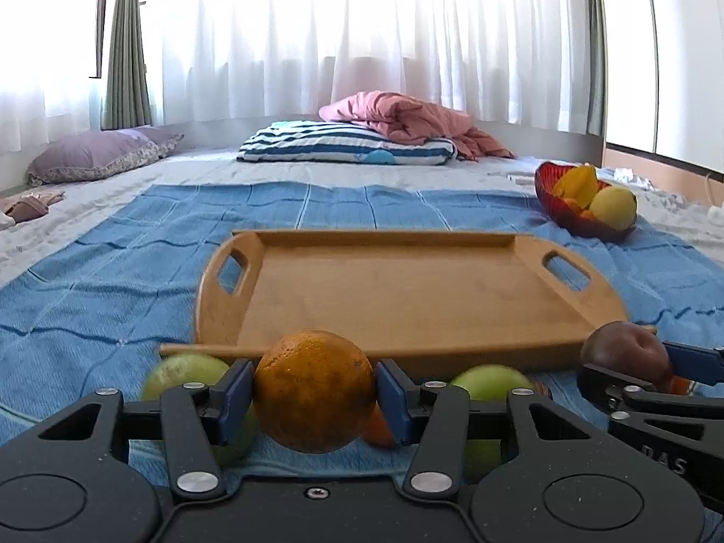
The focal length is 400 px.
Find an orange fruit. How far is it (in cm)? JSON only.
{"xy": [314, 380], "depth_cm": 13.0}
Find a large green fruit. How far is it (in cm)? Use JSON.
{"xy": [174, 371], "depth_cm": 17.9}
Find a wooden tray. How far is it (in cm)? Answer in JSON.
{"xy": [441, 303], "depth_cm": 33.3}
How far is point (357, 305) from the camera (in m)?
0.334
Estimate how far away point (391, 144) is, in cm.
119.6
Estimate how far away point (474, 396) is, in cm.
16.5
